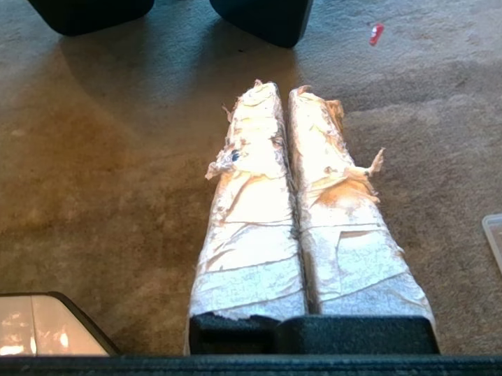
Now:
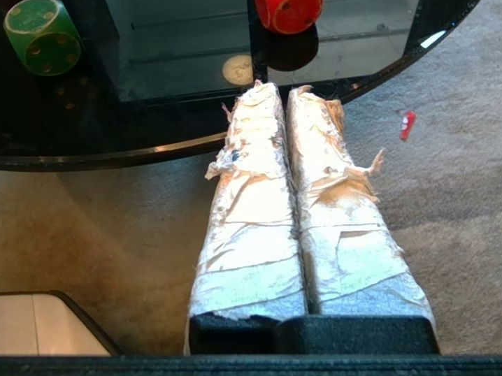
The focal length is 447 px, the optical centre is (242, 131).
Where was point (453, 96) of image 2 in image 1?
[416, 11]
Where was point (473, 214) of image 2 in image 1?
[429, 98]
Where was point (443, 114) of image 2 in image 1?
[407, 25]
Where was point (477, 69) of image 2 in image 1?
out of view
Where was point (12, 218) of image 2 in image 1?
[37, 110]
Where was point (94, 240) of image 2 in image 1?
[108, 124]
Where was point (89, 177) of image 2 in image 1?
[102, 78]
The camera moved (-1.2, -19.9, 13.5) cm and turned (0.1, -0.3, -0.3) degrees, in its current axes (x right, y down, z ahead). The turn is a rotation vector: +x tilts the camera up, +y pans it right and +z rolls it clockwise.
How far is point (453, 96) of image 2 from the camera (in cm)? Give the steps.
In image 1: (416, 11)
Lens distortion: small
With the camera's turn undone = (416, 11) rotated by (-0.1, 0.3, 0.3) degrees = (419, 13)
Shift in y = 13 − 96 = -83 px
Pixels from centre = 13 − 131 = -118 px
Depth = (focal length × move down − pixels from centre × move ahead) ÷ shift = (447 × (-19.9) − (-118) × 13.5) ÷ (-83) = (-8895.3 − (-1593)) ÷ (-83) = -7302.3 ÷ (-83) = 88.0 cm
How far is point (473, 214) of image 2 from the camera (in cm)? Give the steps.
In image 1: (429, 98)
Lens distortion: small
With the camera's turn undone = (429, 98) rotated by (-0.1, 0.3, 0.3) degrees = (432, 100)
Shift in y = 100 − 214 = -114 px
Pixels from centre = 100 − 131 = -31 px
Depth = (focal length × move down − pixels from centre × move ahead) ÷ shift = (447 × (-19.9) − (-31) × 13.5) ÷ (-114) = (-8895.3 − (-418.5)) ÷ (-114) = -8476.8 ÷ (-114) = 74.4 cm
